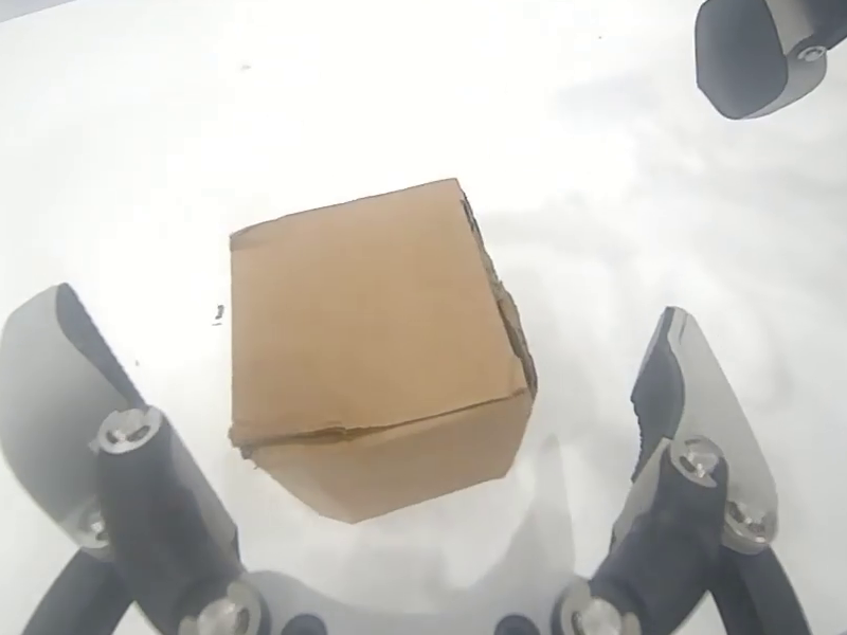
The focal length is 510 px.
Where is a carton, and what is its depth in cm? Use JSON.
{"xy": [378, 349], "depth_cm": 14.2}
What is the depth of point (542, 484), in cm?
19.7
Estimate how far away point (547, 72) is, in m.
0.337
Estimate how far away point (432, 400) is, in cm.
13.3
